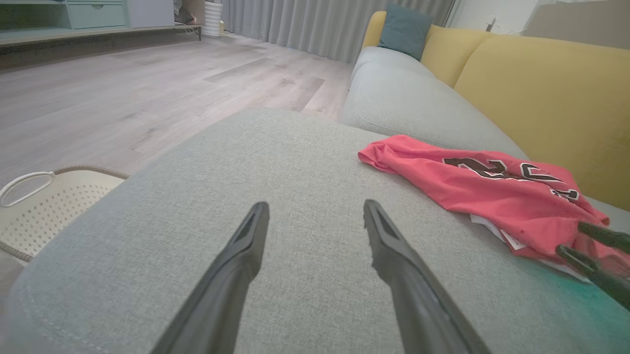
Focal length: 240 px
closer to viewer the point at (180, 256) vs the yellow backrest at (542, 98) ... point at (180, 256)
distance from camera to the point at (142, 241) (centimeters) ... 20.4
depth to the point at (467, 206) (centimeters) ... 28.1
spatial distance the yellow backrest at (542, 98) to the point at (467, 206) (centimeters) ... 78.7
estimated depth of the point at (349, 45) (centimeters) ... 330.4
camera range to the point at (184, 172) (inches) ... 11.1
